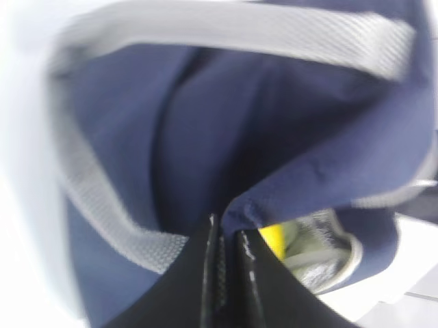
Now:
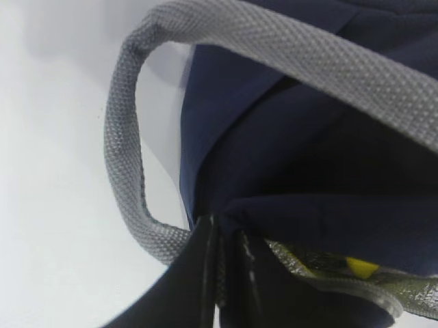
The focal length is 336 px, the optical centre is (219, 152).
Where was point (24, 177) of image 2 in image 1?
out of view
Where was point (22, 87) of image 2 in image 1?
out of view
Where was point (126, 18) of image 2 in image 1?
out of view
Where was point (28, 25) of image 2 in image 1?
out of view
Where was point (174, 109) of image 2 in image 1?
out of view
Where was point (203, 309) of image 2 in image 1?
on the gripper
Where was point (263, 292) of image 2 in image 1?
on the gripper
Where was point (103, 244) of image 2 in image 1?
out of view
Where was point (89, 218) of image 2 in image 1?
out of view
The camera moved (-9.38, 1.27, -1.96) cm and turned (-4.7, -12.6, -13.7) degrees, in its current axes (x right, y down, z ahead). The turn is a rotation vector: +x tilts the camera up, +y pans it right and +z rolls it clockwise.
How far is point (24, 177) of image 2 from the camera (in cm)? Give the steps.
In image 1: out of view, so can't triangulate
Depth by eye ≈ 20.0 cm
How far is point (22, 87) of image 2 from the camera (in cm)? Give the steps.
In image 1: out of view, so can't triangulate
Depth by eye ≈ 19.3 cm
